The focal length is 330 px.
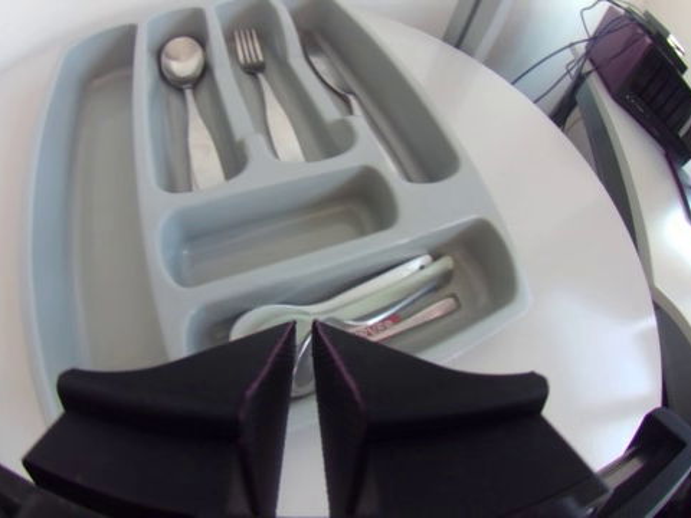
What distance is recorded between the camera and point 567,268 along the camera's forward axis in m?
0.24

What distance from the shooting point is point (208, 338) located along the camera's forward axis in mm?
153

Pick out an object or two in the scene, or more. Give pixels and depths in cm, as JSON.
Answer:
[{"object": "spoon", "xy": [184, 65], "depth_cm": 22.7}, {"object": "knife", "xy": [328, 72], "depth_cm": 27.5}, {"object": "fork", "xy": [248, 58], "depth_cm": 25.7}, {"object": "organizer", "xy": [46, 216], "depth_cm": 13.8}]

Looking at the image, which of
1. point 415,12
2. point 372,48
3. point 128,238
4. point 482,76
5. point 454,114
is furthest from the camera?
point 415,12

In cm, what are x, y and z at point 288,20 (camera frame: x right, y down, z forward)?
(-4.4, -21.1, 23.1)

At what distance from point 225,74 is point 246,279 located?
0.592 feet

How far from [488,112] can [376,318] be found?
268 millimetres

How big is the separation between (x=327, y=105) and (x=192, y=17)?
0.562 feet

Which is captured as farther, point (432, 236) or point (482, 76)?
point (482, 76)

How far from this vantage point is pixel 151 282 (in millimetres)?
131

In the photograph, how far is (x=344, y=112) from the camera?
255 mm

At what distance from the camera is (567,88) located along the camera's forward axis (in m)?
0.70

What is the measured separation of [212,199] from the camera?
153 millimetres

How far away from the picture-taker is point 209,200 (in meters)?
0.15

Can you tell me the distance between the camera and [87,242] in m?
0.17

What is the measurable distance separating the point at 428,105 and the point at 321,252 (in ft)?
0.45

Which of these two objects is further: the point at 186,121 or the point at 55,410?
the point at 186,121

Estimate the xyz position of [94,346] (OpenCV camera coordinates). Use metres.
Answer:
(-0.146, 0.055, 0.147)
